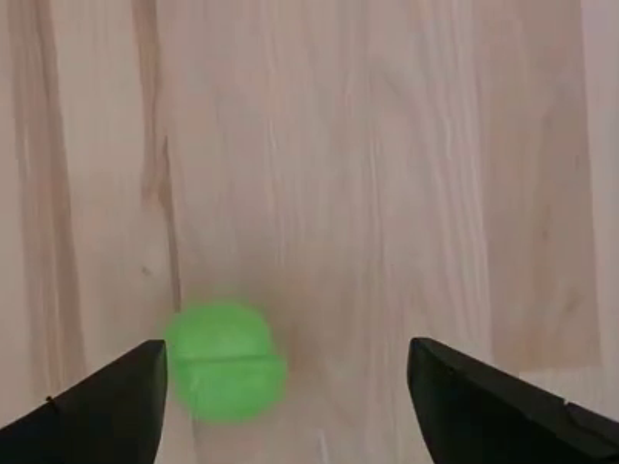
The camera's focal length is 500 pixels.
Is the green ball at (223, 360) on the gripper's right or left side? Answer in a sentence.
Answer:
With the gripper as reference, the green ball at (223, 360) sits to the left.
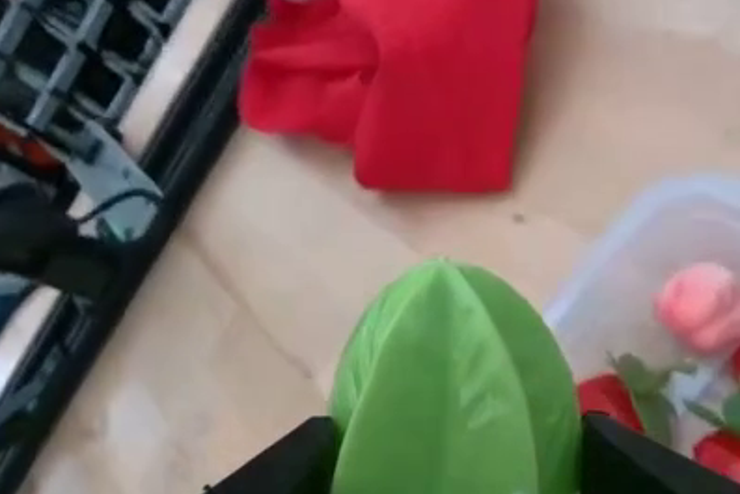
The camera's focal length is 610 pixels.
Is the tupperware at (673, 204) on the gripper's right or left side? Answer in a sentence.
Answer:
With the gripper as reference, the tupperware at (673, 204) sits to the right.
